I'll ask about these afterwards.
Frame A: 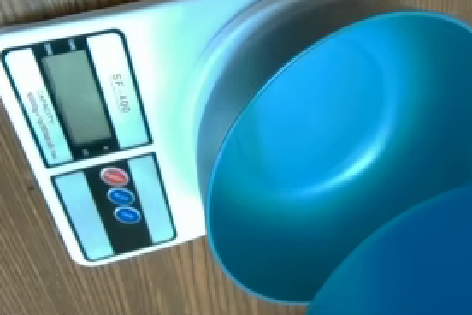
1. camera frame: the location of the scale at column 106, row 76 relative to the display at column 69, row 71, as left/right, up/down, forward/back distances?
0.6 inches to the right; 0.1 inches down; 0.3 inches forward
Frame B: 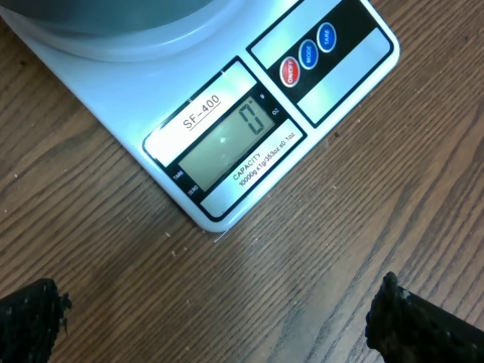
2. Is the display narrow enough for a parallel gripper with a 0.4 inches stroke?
no
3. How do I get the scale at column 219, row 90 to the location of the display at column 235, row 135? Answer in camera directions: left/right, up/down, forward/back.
0.3 inches to the right; 0.9 inches down; 0.1 inches forward
